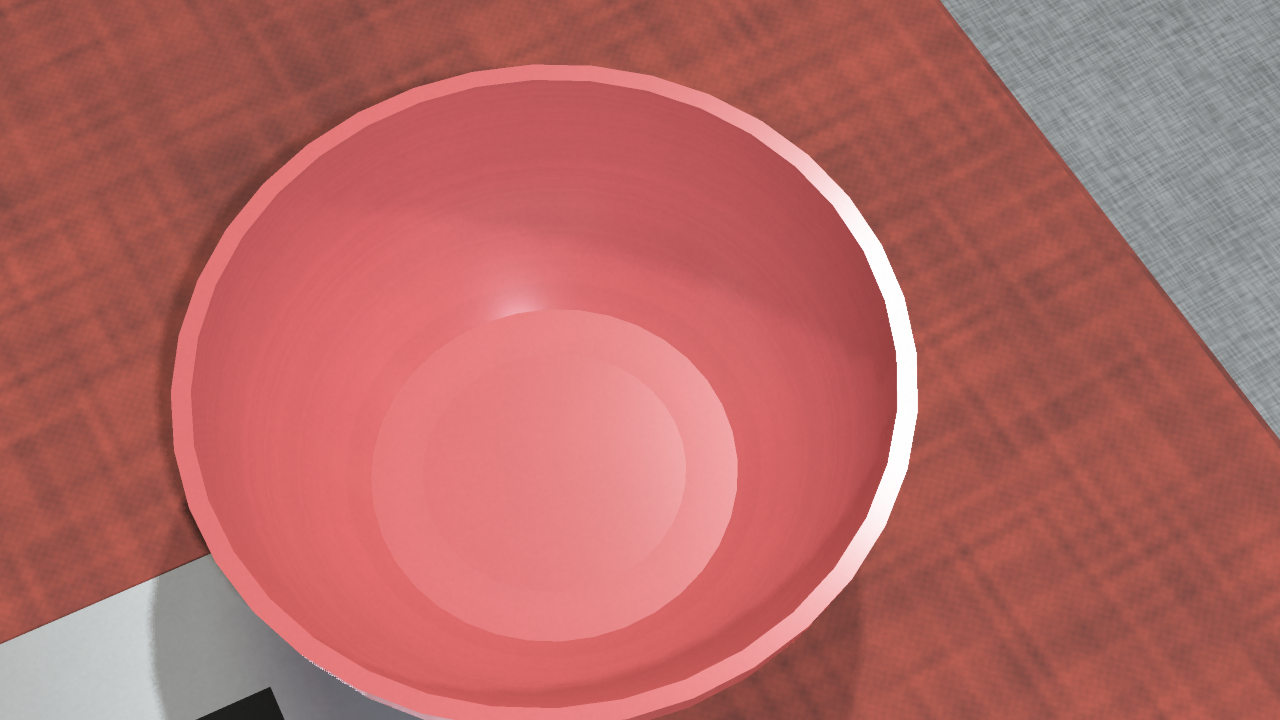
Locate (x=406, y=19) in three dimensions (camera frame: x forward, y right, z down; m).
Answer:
(0.444, -0.043, -0.063)

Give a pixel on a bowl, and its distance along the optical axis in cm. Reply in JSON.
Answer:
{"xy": [544, 397], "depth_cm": 39.9}

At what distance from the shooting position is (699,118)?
0.39 m

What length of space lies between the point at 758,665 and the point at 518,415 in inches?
2.93

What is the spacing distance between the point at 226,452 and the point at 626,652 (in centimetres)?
6.9

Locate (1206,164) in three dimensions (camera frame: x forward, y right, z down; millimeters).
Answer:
(1195, 280, -97)

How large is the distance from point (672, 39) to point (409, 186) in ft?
0.23

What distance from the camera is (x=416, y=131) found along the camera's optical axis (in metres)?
0.39

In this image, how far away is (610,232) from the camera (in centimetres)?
40.4

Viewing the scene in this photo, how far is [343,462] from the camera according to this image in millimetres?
391

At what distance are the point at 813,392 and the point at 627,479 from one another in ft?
0.11

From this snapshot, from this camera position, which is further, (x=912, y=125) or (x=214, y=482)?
(x=912, y=125)

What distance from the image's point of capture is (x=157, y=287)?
0.42 metres

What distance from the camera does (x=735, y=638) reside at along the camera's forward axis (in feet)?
1.19

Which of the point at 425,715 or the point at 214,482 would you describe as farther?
the point at 214,482

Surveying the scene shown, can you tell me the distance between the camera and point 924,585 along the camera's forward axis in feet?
1.28

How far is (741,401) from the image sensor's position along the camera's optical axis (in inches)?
15.59

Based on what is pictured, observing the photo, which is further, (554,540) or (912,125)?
(912,125)
